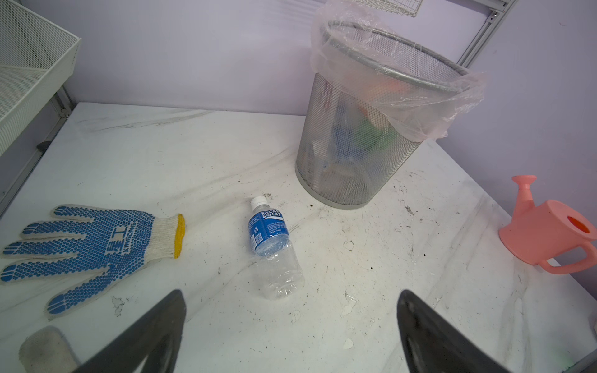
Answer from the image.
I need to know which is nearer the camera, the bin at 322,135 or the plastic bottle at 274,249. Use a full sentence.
The bin at 322,135 and the plastic bottle at 274,249 differ in depth, and the closer of them is the plastic bottle.
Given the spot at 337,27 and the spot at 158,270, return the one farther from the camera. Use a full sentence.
Depth comparison of the spot at 337,27 and the spot at 158,270: the farther is the spot at 337,27.
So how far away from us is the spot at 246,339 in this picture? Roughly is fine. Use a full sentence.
The distance between the lens and the spot at 246,339 is 286 mm.
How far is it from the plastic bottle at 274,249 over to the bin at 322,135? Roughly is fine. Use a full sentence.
The vector from the plastic bottle at 274,249 to the bin at 322,135 has a length of 206 mm.
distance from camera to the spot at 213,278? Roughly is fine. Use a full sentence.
The spot at 213,278 lies at roughly 326 mm from the camera.
